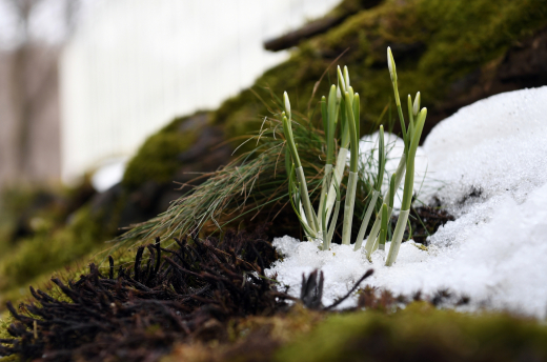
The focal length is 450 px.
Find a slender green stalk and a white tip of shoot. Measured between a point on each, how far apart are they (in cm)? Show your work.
Slender green stalk: at (407, 190), depth ≈ 24.9 cm
White tip of shoot: at (391, 64), depth ≈ 25.6 cm
Offset in the image plane ≈ 7.3 cm
Depth offset = 25.6 - 24.9 = 0.7 cm
Distance = √(offset in the image plane² + depth offset²) = √(7.3² + 0.7²) = 7.3 cm
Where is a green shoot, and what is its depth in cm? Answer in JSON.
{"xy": [383, 227], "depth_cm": 26.3}
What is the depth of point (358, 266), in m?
0.26
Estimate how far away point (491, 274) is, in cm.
22.1
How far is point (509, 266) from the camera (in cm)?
21.8
